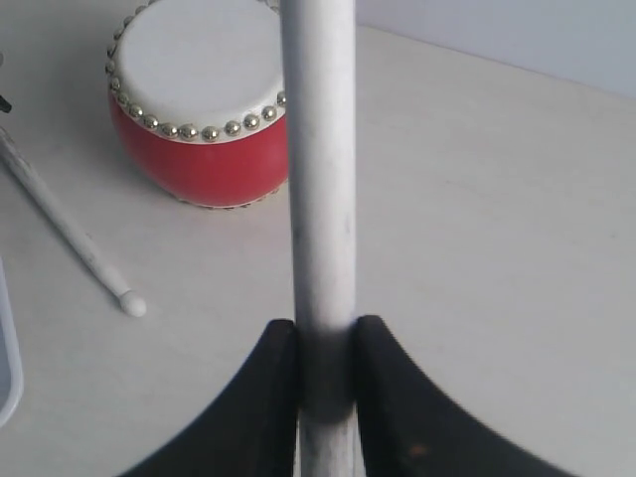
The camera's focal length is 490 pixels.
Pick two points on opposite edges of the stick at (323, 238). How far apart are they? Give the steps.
True span ≈ 1.2 cm
Edge pixels: (293, 238), (353, 238)
Span in pixels = 353 - 293 = 60 px
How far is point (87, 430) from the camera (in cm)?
30.3
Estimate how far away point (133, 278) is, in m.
0.345
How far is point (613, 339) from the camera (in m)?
0.344
